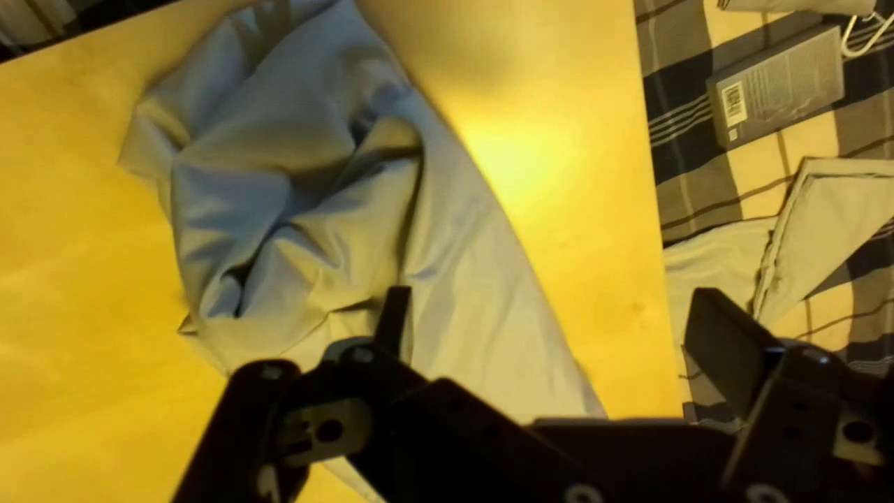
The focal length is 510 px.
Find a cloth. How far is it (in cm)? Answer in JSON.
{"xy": [314, 154], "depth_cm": 26.1}
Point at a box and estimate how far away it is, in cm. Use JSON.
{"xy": [779, 86], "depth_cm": 70.9}
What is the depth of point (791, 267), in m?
0.852
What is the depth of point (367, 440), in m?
0.117
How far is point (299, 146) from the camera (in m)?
0.258
